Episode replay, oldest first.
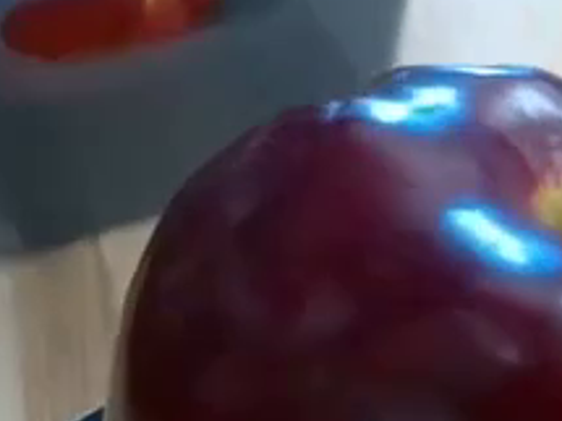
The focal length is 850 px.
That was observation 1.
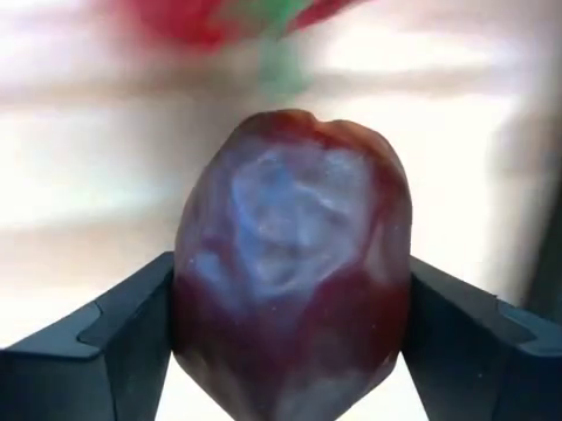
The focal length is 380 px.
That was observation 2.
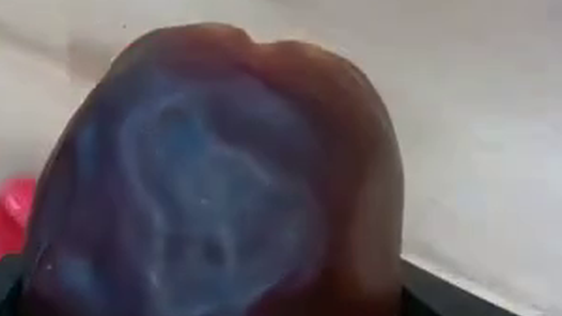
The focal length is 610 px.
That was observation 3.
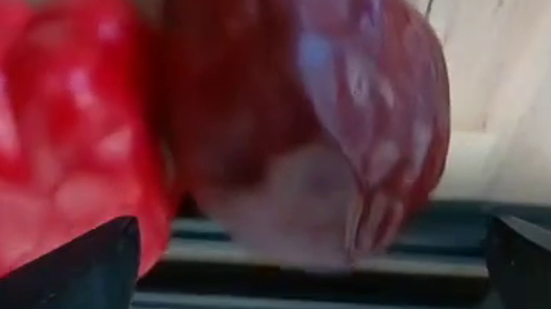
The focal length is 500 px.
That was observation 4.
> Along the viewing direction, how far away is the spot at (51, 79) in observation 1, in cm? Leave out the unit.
17.6
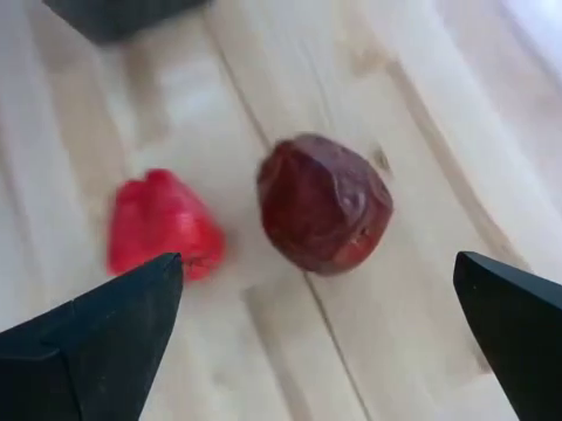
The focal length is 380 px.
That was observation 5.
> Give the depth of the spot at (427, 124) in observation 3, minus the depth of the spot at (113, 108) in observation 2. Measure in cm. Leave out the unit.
4.0
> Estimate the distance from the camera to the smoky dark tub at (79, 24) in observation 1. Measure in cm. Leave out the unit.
17.0
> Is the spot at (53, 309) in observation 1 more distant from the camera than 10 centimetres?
Yes.
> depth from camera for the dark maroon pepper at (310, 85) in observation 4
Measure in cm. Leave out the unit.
10.7
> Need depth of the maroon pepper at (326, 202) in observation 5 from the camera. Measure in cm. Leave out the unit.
19.6
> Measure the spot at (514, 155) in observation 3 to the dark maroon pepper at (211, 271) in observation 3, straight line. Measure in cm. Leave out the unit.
9.5
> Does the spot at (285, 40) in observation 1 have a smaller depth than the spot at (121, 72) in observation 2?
No.
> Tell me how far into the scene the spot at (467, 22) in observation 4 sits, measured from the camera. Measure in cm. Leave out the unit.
16.1
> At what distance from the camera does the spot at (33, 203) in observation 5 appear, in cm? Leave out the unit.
29.2
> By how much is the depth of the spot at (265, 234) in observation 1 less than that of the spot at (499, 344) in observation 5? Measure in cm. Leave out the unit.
2.1
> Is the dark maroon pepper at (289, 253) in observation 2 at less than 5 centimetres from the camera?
No.
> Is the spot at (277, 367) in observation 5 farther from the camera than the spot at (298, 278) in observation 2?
Yes.
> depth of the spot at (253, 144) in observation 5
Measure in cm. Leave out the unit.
28.5
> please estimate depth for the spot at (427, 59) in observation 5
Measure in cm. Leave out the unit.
28.5
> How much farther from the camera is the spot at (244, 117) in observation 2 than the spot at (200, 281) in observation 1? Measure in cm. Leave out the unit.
5.1
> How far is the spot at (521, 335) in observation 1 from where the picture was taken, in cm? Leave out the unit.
5.4
